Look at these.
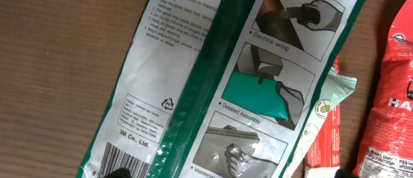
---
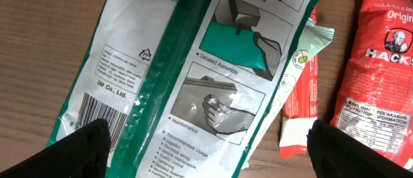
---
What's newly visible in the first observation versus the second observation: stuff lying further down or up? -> up
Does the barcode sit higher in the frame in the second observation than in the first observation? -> yes
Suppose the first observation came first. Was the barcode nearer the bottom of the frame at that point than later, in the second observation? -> yes
